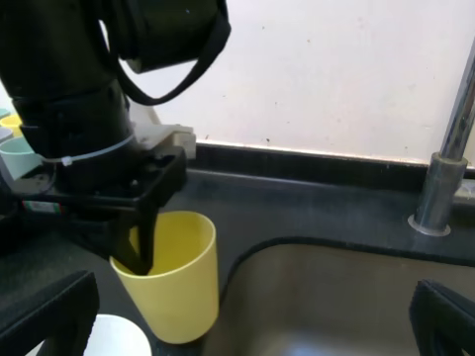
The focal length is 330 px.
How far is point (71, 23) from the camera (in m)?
0.154
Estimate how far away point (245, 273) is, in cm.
34.2
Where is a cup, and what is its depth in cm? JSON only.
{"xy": [180, 282], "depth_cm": 21.8}
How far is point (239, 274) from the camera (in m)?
0.335
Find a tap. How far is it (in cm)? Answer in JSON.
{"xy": [457, 138], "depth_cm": 33.9}
